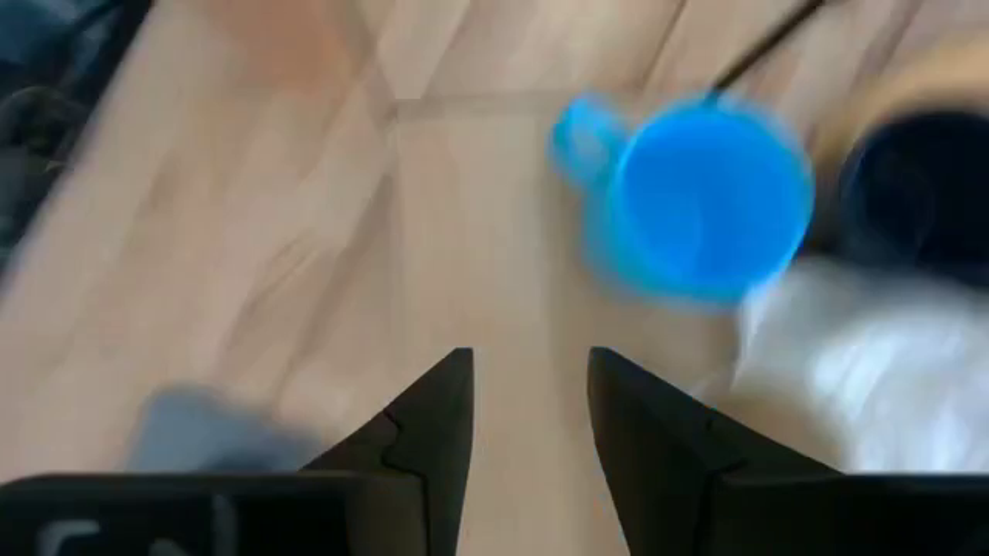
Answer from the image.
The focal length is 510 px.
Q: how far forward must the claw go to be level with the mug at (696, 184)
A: The forward offset of the mug at (696, 184) from the gripper's fingertips along the gripper's pointing direction is 17.7 centimeters.
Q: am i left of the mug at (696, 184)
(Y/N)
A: Y
